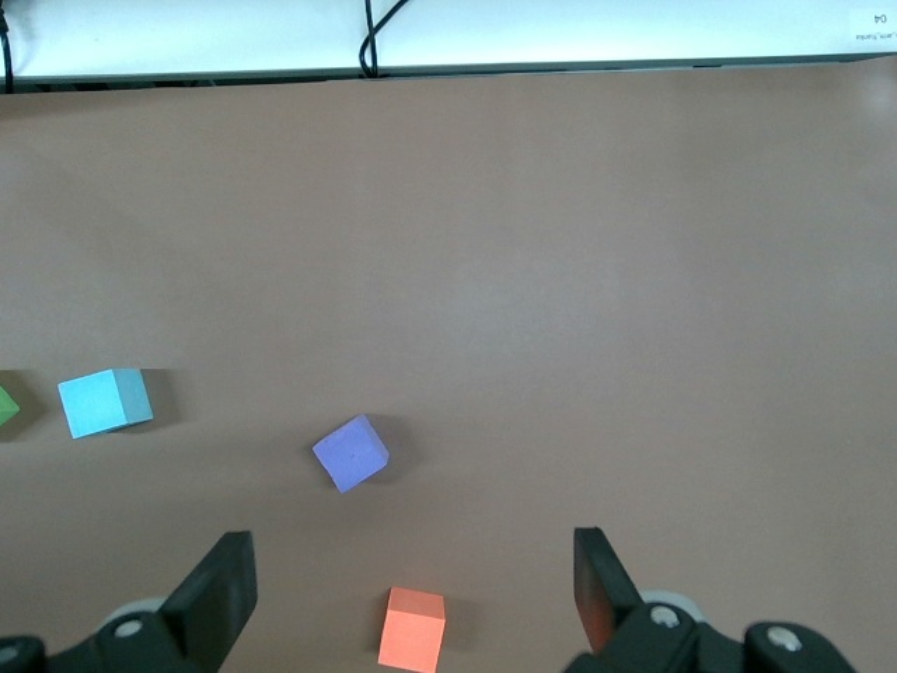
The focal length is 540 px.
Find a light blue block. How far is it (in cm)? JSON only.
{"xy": [107, 400], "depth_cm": 56.8}
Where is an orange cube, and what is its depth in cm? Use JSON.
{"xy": [415, 613], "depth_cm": 58.5}
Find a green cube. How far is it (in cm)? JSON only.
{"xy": [7, 405], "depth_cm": 60.1}
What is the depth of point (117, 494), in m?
0.62
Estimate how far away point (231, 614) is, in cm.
13.3
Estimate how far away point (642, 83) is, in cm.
65.8
